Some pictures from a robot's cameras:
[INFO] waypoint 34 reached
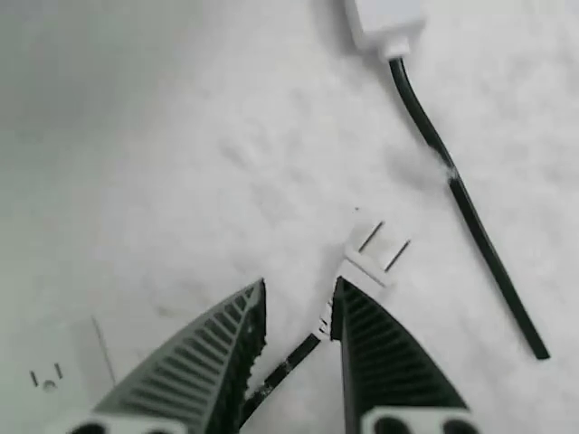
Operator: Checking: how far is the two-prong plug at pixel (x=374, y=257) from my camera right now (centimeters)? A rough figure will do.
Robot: 16
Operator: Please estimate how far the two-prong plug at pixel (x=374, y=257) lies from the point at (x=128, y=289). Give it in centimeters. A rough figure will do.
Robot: 10
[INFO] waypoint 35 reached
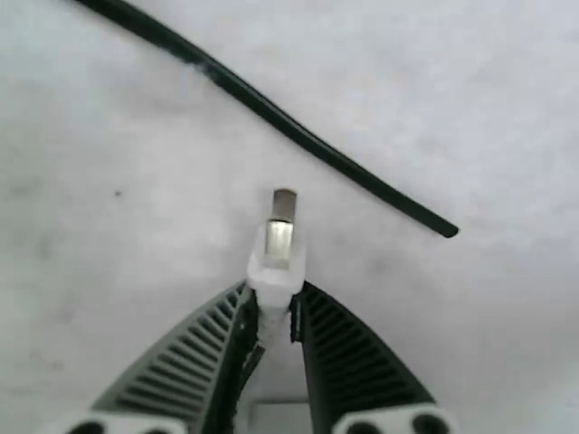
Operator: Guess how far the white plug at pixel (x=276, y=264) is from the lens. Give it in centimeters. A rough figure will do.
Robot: 11
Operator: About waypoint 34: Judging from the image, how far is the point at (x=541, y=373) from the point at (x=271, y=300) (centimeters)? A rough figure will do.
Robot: 11
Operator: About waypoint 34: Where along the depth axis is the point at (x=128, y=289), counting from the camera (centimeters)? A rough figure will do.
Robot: 18
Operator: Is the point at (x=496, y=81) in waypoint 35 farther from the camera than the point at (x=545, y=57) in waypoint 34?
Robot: No
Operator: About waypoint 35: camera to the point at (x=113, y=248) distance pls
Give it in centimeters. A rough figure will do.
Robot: 11
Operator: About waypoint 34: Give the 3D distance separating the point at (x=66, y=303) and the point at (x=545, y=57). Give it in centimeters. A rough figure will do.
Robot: 21
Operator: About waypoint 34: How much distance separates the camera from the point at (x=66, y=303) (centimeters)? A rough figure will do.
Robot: 18
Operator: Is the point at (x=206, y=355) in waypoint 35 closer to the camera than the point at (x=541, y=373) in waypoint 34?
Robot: Yes
